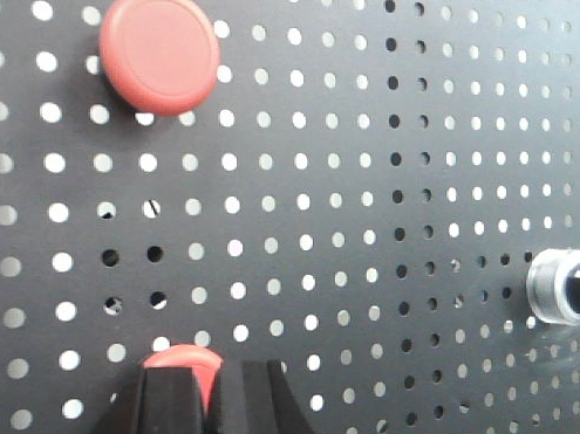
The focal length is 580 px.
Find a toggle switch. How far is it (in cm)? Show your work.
Position in the image: (561, 284)
Endpoints: (559, 249), (559, 323)
Apparent span = 323 - 249 = 74 px
True span: about 3.4 cm
Depth = focal length * true span / apparent span = 580 * 3.4 / 74 = 26.6 cm
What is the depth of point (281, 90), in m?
0.214
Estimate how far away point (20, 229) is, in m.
0.176
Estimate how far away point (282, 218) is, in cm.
21.5
